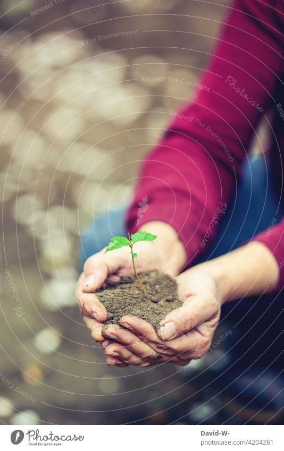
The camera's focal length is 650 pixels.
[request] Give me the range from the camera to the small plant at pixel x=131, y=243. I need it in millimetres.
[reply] Approx. 770 millimetres
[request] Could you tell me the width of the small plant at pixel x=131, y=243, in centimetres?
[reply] Approx. 6.1 centimetres
